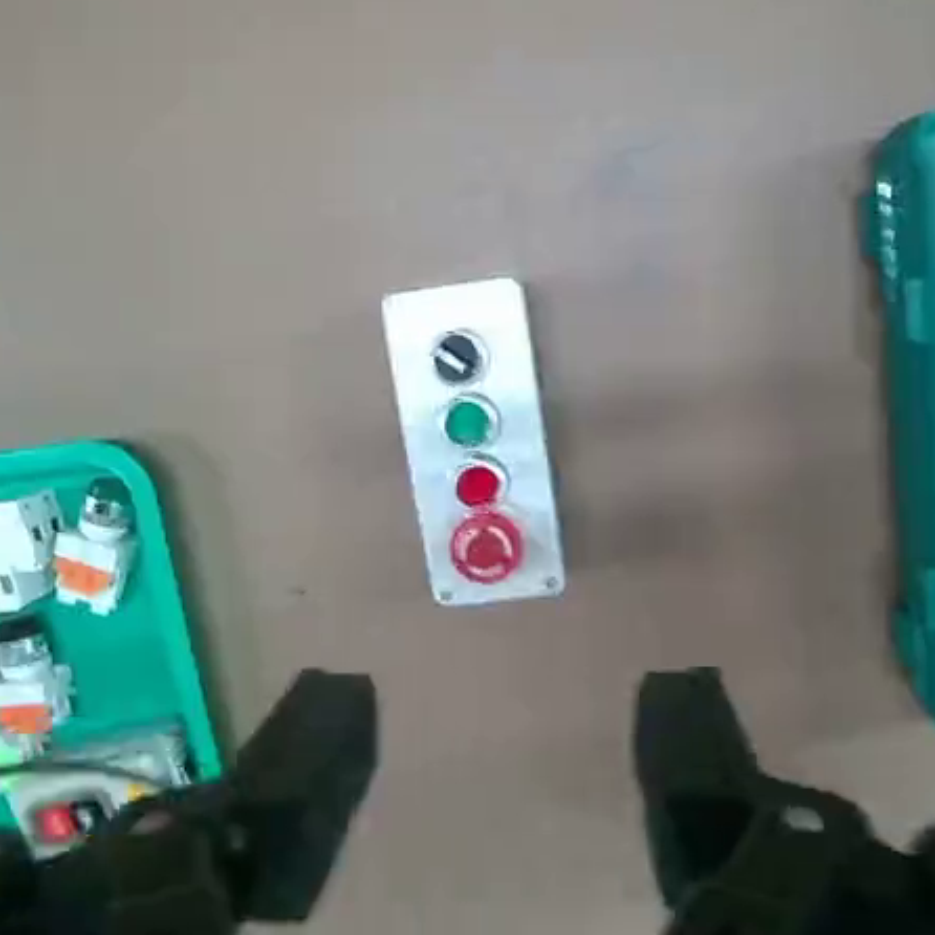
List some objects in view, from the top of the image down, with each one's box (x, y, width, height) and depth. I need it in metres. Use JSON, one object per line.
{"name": "white electrical component", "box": [384, 279, 180, 327], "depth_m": 0.401}
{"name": "white electrical component", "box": [55, 478, 81, 138], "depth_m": 0.486}

